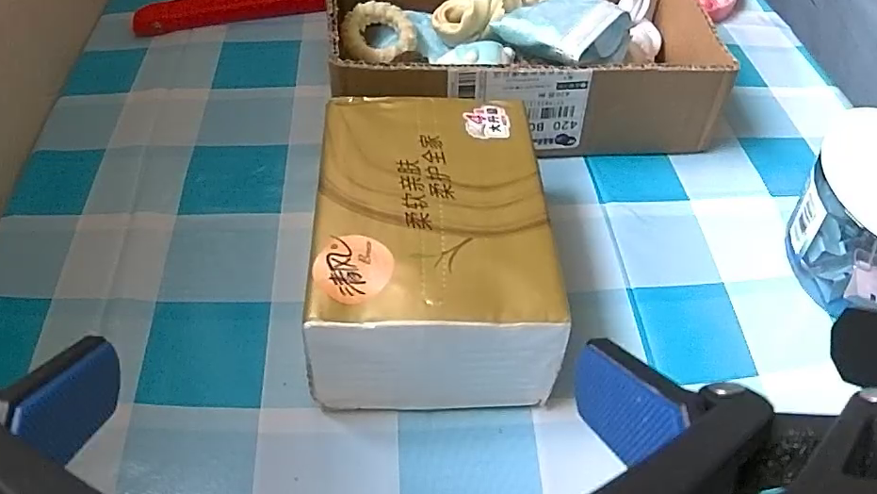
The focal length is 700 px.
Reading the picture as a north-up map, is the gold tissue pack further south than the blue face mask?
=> yes
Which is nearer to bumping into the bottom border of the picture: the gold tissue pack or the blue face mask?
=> the gold tissue pack
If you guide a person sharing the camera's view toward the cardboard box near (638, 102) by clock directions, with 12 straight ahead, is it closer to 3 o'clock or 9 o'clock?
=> 3 o'clock
